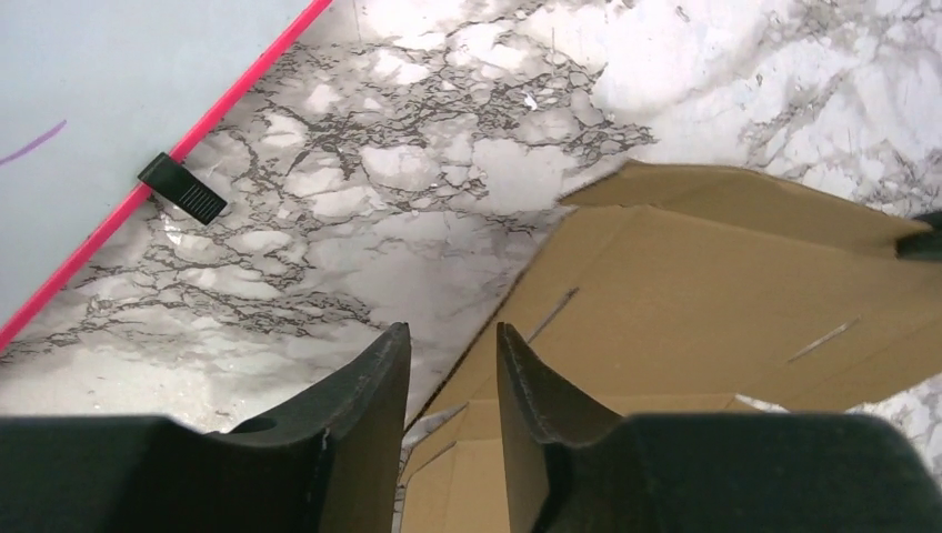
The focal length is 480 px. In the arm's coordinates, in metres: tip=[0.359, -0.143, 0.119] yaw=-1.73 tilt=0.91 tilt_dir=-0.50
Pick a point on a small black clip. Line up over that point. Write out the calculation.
Small black clip: pixel (174, 183)
Going straight down, the gripper lands at: (380, 303)
Error right in the picture ≈ -0.084 m
Error up in the picture ≈ 0.050 m
Picture right, in the arm's axes = (cos(yaw), sin(yaw)) = (cos(-1.73), sin(-1.73)) = (-0.159, -0.987)
Picture up, in the arm's axes = (-sin(yaw), cos(yaw)) = (0.987, -0.159)
Move = error right × picture right + error up × picture up = -0.084 × (-0.159, -0.987) + 0.050 × (0.987, -0.159) = (0.063, 0.075) m
Goal = tip + move = (0.359, -0.143) + (0.063, 0.075) = (0.422, -0.068) m
Distance to move = √(0.063² + 0.075²) = 0.098 m
Lined up before moving (within 0.02 m)? 0.098 ≥ 0.02, so no
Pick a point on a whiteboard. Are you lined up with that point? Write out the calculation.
Whiteboard: pixel (119, 67)
Going straight down, the gripper lands at: (380, 303)
Error right in the picture ≈ -0.096 m
Error up in the picture ≈ 0.084 m
Picture right, in the arm's axes = (cos(yaw), sin(yaw)) = (cos(-1.73), sin(-1.73)) = (-0.159, -0.987)
Picture up, in the arm's axes = (-sin(yaw), cos(yaw)) = (0.987, -0.159)
Move = error right × picture right + error up × picture up = -0.096 × (-0.159, -0.987) + 0.084 × (0.987, -0.159) = (0.098, 0.081) m
Goal = tip + move = (0.359, -0.143) + (0.098, 0.081) = (0.457, -0.062) m
Distance to move = √(0.098² + 0.081²) = 0.127 m
Lined up (within 0.02 m)? 0.127 ≥ 0.02, so no
